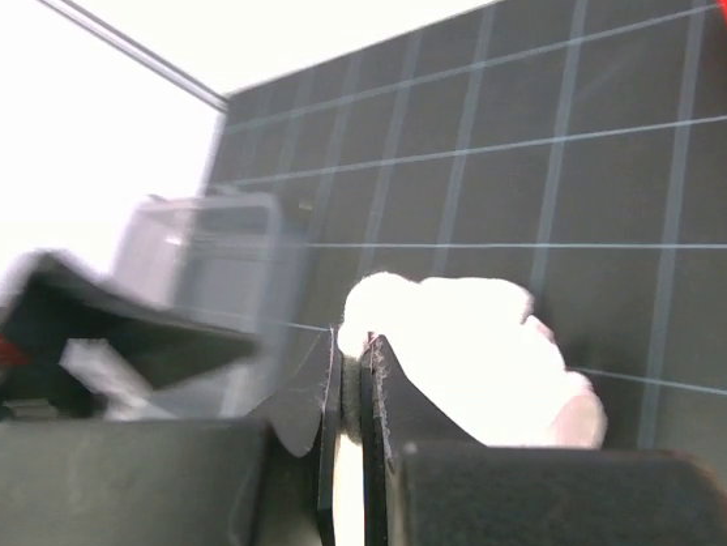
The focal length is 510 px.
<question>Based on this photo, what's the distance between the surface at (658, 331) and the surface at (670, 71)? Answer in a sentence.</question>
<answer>Going straight from the surface at (658, 331) to the surface at (670, 71) covers 23.0 centimeters.</answer>
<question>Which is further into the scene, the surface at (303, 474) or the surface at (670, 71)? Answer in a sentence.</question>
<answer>Seen from the camera, of the surface at (303, 474) and the surface at (670, 71) the further one is the surface at (670, 71).</answer>
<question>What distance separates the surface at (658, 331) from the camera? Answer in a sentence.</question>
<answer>The picture puts the surface at (658, 331) at a depth of 39.3 centimeters.</answer>
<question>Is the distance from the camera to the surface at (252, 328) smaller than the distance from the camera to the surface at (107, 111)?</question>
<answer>Yes.</answer>
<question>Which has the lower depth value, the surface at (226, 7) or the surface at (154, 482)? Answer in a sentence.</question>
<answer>Of the surface at (226, 7) and the surface at (154, 482), the camera is closer to the surface at (154, 482).</answer>
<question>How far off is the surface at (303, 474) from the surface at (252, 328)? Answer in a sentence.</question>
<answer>The distance separating the surface at (252, 328) and the surface at (303, 474) is roughly 58.8 centimeters.</answer>
